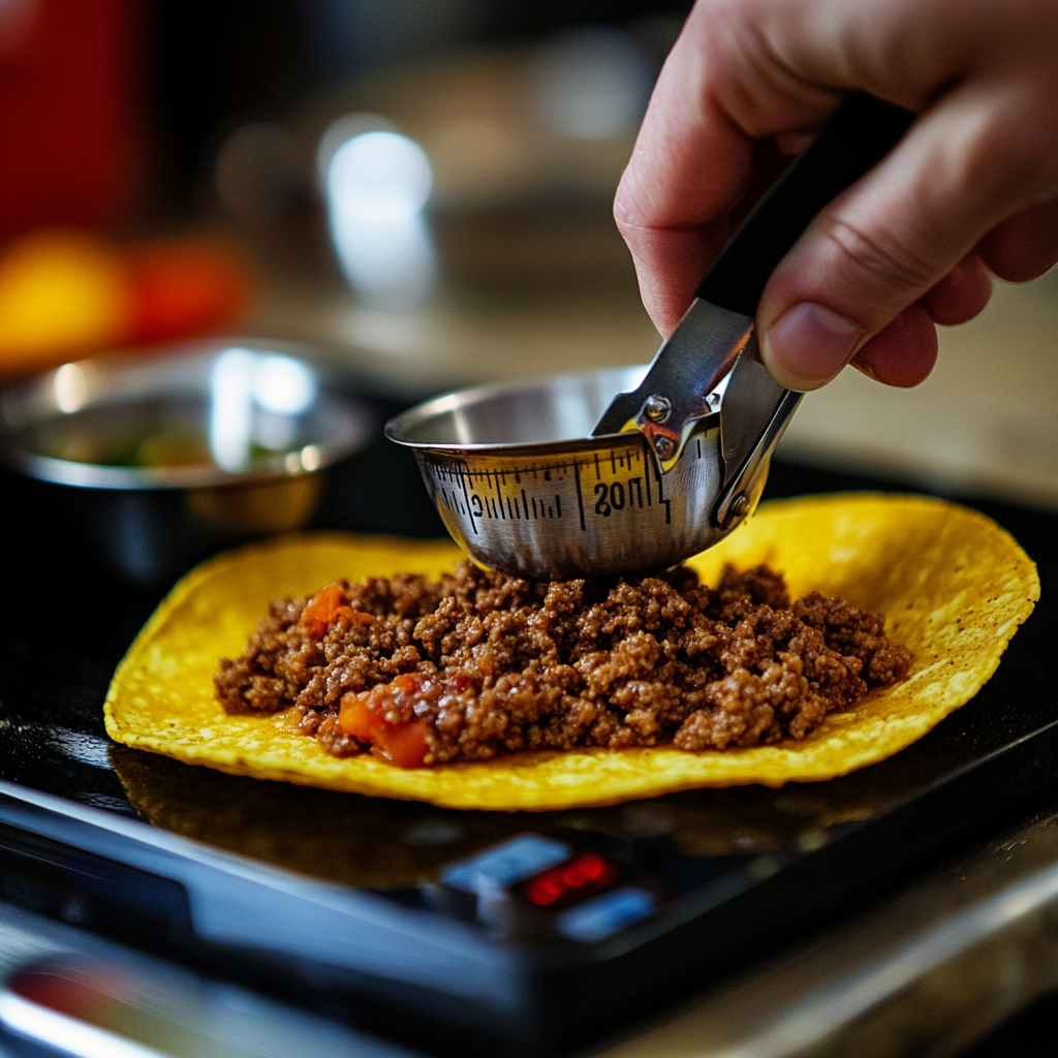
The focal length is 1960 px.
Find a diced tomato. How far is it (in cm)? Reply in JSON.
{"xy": [383, 729], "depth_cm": 30.5}
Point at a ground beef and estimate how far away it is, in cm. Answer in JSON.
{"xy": [559, 663], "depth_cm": 31.6}
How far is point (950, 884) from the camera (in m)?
0.281
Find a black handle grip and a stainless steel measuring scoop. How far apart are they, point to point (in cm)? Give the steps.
Black handle grip: pixel (802, 198), depth ≈ 28.3 cm
Stainless steel measuring scoop: pixel (657, 414), depth ≈ 30.5 cm
Gap in the image plane ≈ 3.6 cm
Depth gap = 30.5 − 28.3 = 2.2 cm
Total distance = √(gap in the image plane² + depth gap²) = √(3.6² + 2.2²) = 4.2 cm
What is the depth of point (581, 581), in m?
0.320
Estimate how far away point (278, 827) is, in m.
0.290
